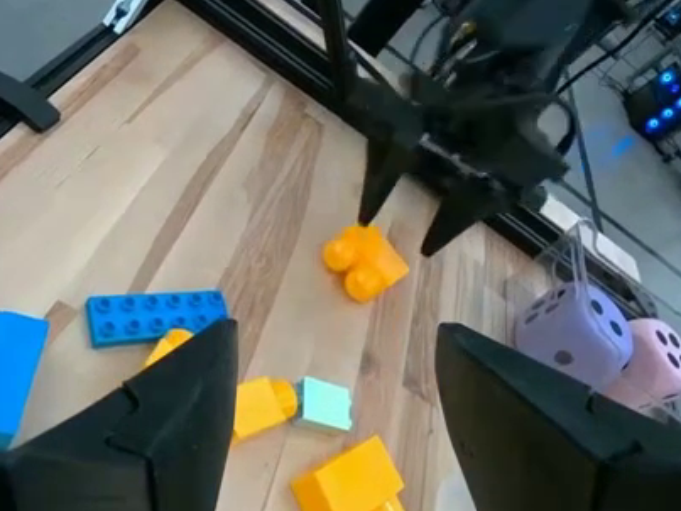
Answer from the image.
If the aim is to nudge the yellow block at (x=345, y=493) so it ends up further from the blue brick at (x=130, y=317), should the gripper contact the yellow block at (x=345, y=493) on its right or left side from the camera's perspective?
Left.
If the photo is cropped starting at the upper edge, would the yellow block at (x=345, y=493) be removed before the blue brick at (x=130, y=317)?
No.
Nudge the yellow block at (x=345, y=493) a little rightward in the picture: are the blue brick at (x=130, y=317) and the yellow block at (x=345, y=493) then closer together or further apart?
Further apart.
